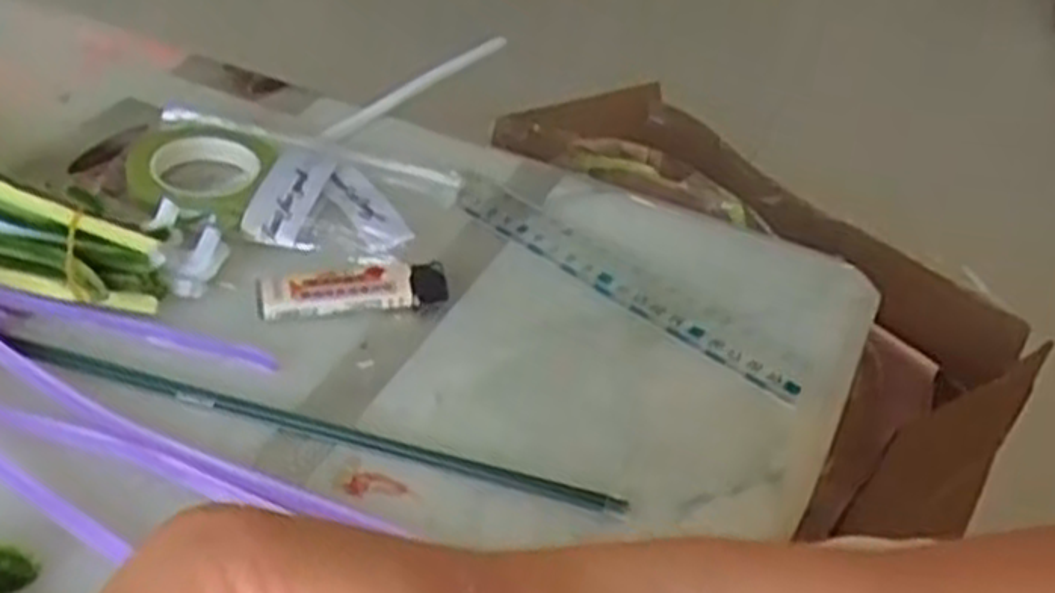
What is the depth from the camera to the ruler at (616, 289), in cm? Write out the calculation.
Edge pixels: (460, 183), (800, 386)
Physical span parallel to the image plane ≈ 17.7 cm
Span in pixels = √((800 - 460)² + (386 - 183)²) = 396 px
Focal length ≈ 1110 px
Depth = focal length × physical span / span in pixels = 1110 × 17.7 / 396 = 49.6 cm
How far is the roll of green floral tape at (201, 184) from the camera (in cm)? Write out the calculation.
Edge pixels: (126, 157), (258, 187)
Physical span parallel to the image plane ≈ 6.3 cm
Span in pixels = √((258 - 126)² + (187 - 157)²) = 135 px
Depth = focal length × physical span / span in pixels = 1110 × 6.3 / 135 = 51.8 cm
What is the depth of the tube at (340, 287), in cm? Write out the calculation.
Edge pixels: (257, 298), (447, 282)
Physical span parallel to the image plane ≈ 8.0 cm
Span in pixels = √((447 - 257)² + (298 - 282)²) = 191 px
Depth = focal length × physical span / span in pixels = 1110 × 8.0 / 191 = 46.5 cm
